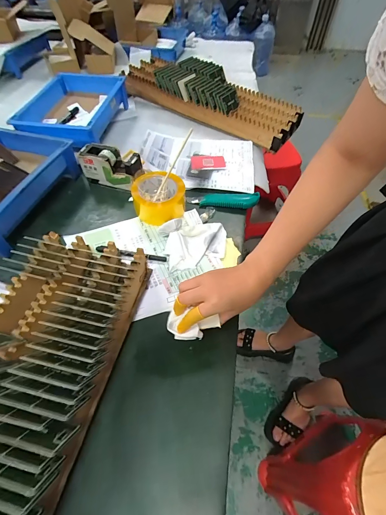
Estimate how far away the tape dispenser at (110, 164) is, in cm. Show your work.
Edge pixels: (77, 157), (144, 172)
Real span ≈ 15.8 cm
Span in the image = √((144 − 77)² + (172 − 157)²) = 69 px
Focal length ≈ 270 px
Distance = focal length × real span / span in the image = 270 × 15.8 / 69 = 61.8 cm
